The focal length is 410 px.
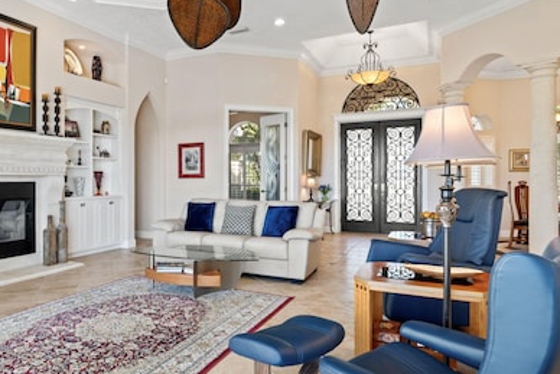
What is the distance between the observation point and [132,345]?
2738 mm

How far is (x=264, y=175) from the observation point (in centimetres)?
811

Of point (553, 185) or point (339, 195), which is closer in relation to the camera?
point (553, 185)

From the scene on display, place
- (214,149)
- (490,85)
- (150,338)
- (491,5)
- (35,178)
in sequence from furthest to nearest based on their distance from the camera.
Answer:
(490,85)
(214,149)
(491,5)
(35,178)
(150,338)

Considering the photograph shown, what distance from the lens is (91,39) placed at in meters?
5.77

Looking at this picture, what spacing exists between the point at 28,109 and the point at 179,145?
297 centimetres

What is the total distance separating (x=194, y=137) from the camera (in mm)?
7315

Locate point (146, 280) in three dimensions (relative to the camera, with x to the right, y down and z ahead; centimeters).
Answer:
(-152, 106, 446)

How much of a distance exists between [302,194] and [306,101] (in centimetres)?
186

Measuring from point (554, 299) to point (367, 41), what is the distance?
825cm

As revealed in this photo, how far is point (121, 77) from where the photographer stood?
6435 millimetres

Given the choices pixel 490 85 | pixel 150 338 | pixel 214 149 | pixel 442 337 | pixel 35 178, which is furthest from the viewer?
pixel 490 85

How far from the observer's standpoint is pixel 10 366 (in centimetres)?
231

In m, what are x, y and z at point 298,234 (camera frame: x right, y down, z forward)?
(0.16, 0.53, 4.69)

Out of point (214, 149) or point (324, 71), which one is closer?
point (214, 149)

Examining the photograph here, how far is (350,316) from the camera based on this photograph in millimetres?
3652

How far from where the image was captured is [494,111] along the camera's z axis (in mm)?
9029

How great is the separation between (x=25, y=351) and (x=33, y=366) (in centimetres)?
25

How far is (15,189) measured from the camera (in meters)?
4.64

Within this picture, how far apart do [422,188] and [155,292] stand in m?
6.45

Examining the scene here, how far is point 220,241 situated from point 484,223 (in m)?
2.71

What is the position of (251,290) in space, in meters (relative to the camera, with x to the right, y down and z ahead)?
(-0.32, 1.09, 4.32)

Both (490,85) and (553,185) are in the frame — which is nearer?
(553,185)
